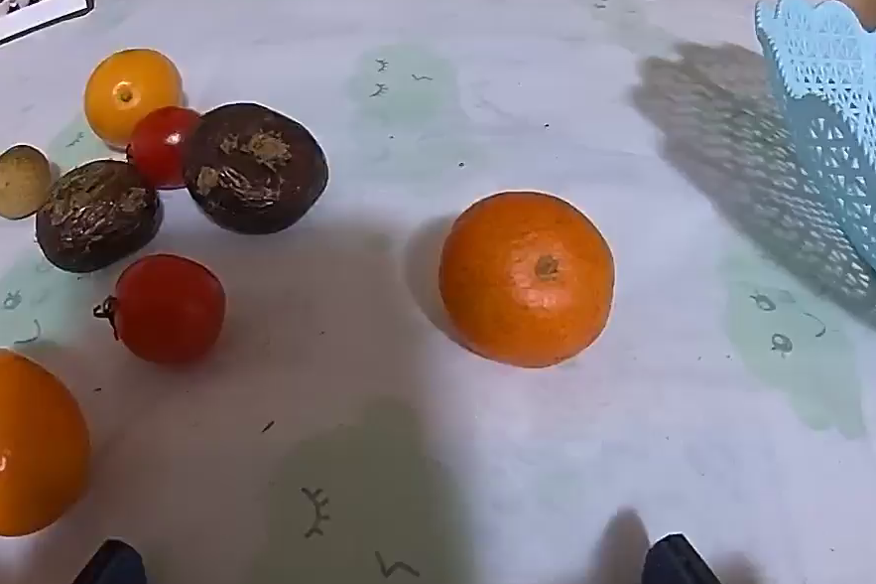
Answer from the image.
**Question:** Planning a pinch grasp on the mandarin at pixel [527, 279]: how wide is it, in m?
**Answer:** 0.038m.

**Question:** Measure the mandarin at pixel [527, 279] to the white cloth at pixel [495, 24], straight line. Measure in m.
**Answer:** 0.209m.

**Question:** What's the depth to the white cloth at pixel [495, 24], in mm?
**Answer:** 260mm.

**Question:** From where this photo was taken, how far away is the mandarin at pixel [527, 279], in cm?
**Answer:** 12.0cm.

